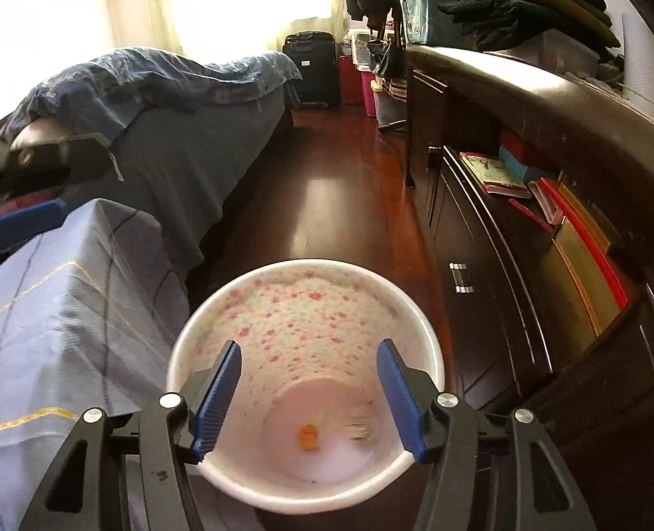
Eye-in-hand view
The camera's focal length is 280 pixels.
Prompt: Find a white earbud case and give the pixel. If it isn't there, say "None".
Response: None

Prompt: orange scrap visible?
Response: yes

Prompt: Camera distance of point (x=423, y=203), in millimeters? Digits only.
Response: 904

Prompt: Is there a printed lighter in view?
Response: no

